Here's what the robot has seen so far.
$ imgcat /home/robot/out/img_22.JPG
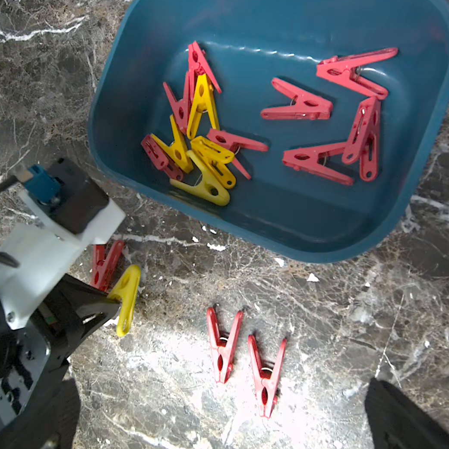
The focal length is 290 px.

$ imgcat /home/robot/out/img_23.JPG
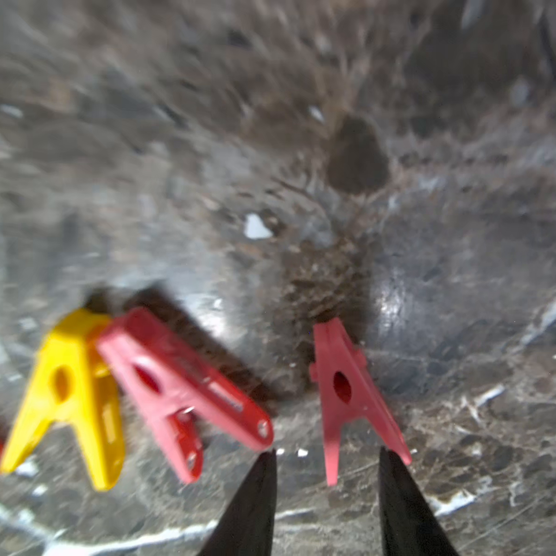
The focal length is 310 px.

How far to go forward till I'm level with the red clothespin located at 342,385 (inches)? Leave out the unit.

0.3

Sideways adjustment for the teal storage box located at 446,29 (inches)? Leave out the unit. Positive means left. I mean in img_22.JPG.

-4.8

